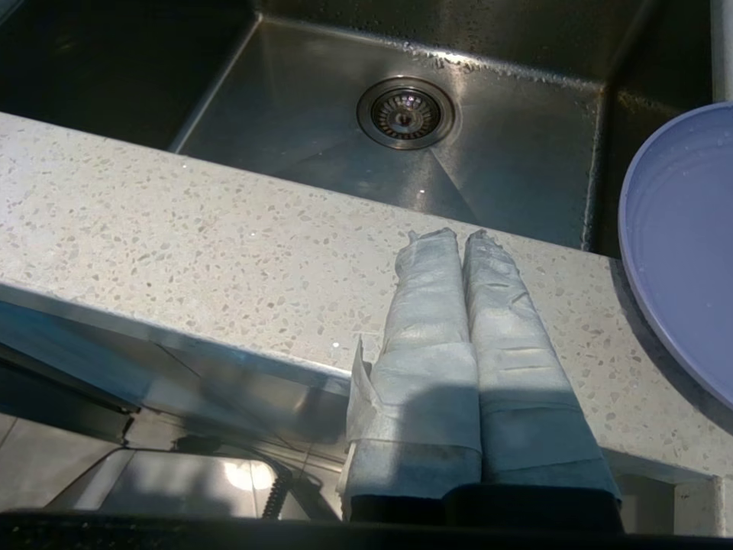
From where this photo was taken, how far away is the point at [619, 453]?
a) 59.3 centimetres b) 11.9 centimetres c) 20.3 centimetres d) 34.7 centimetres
c
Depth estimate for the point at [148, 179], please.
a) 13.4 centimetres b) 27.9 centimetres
b
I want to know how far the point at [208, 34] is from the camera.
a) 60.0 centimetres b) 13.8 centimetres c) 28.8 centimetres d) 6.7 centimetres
a
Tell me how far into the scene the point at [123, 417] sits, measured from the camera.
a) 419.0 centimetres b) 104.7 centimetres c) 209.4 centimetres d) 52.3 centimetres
b
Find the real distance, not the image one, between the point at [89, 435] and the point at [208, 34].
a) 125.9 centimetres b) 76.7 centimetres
b
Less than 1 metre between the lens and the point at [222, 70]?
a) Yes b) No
a
